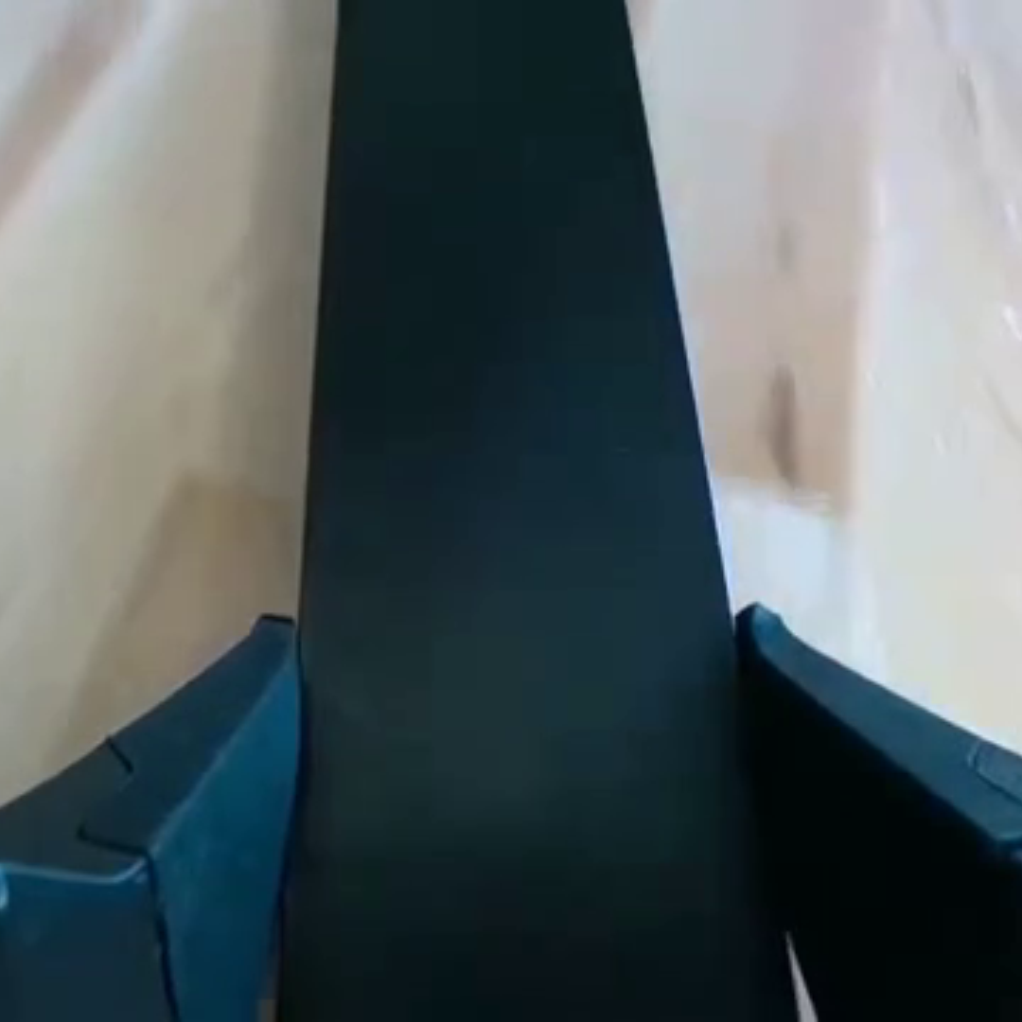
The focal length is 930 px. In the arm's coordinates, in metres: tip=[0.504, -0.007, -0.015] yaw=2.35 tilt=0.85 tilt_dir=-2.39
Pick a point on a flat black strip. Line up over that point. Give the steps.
Flat black strip: at (489, 427)
Going straight down, the gripper lands at: (523, 672)
Gap right in the picture ≈ -0.005 m
Gap up in the picture ≈ 0.023 m
Picture right, in the arm's axes = (cos(yaw), sin(yaw)) = (cos(2.35), sin(2.35)) = (-0.703, 0.711)
Picture up, in the arm's axes = (-sin(yaw), cos(yaw)) = (-0.711, -0.703)
Move = gap right · picture right + gap up · picture up = -0.005 · (-0.703, 0.711) + 0.023 · (-0.711, -0.703) = (-0.013, -0.020) m
Goal = tip + move = (0.504, -0.007) + (-0.013, -0.020) = (0.491, -0.027) m
Length of the move = √((-0.013)² + (-0.020)²) = 0.024 m
Lined up before moving (within 0.02 m)? 0.024 ≥ 0.02, so no
